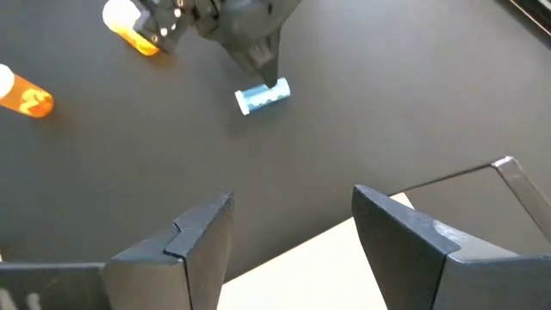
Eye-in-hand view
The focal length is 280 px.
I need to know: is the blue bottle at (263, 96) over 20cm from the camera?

yep

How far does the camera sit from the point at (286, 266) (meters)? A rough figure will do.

0.26m

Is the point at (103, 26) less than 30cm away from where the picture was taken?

nope

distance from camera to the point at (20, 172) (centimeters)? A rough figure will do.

36cm

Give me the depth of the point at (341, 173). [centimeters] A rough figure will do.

32cm

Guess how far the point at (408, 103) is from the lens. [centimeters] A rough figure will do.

33cm

